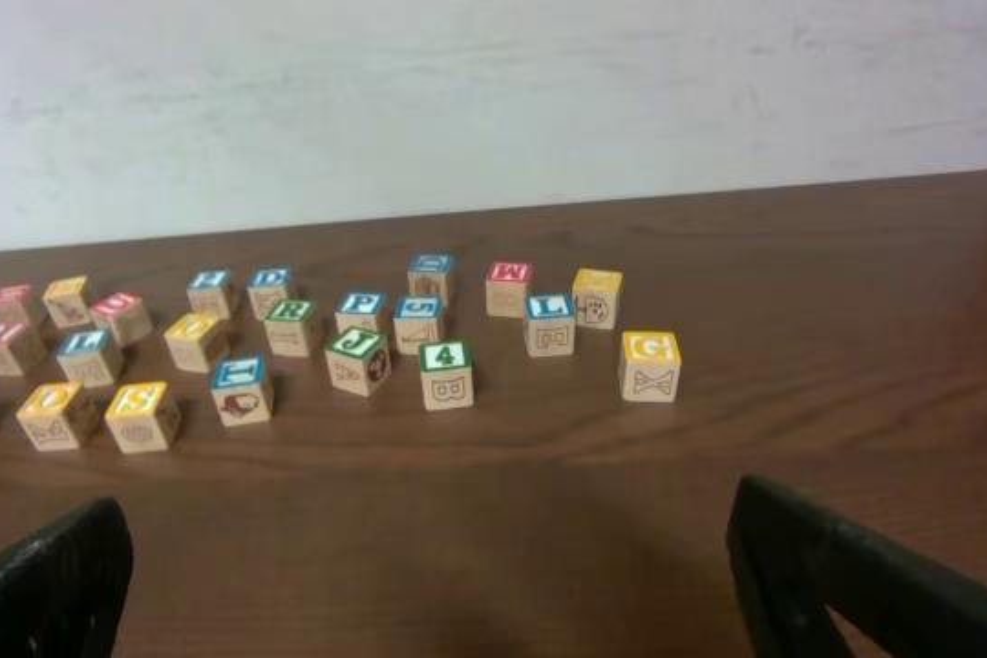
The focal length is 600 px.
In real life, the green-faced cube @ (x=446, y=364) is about 0.041 meters long.
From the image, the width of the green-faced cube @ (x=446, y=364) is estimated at 0.029 meters.
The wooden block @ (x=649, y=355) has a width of 0.033 meters.
